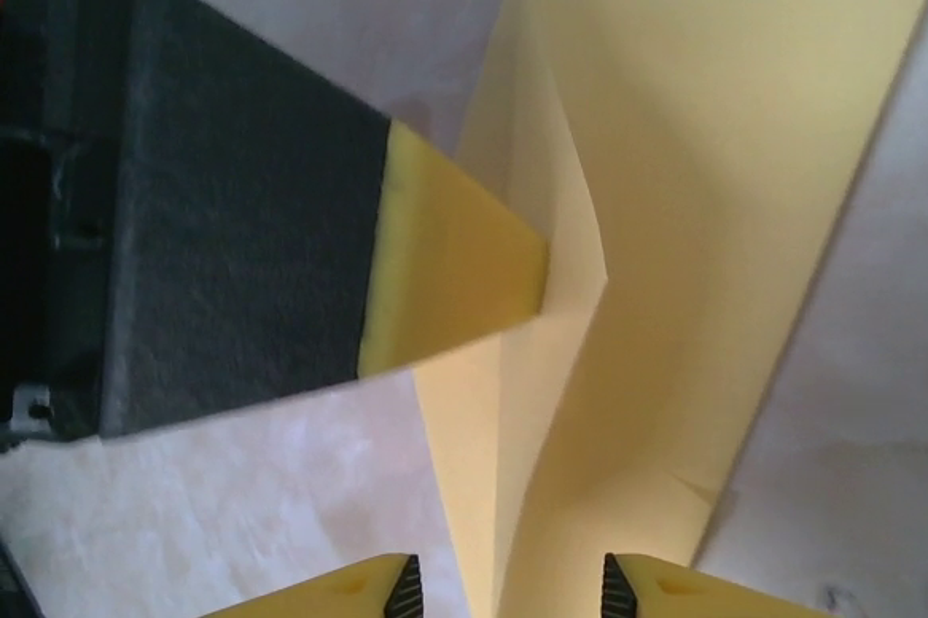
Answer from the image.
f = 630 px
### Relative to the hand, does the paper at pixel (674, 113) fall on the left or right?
right

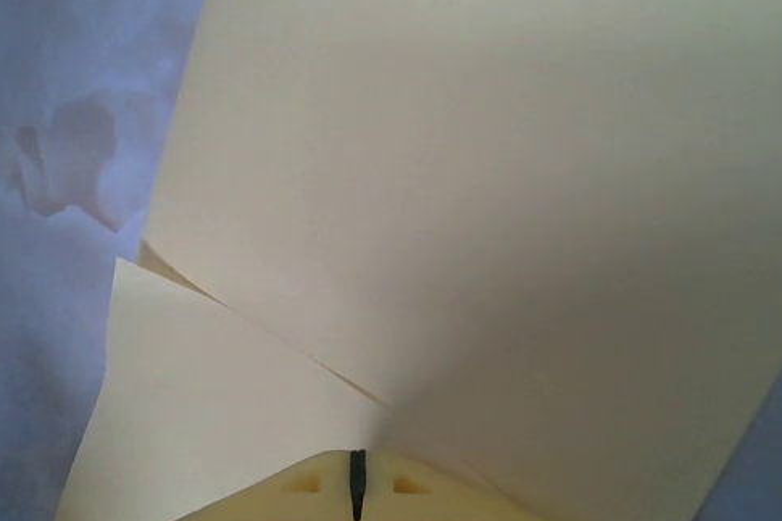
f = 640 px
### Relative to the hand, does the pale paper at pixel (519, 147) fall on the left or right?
right

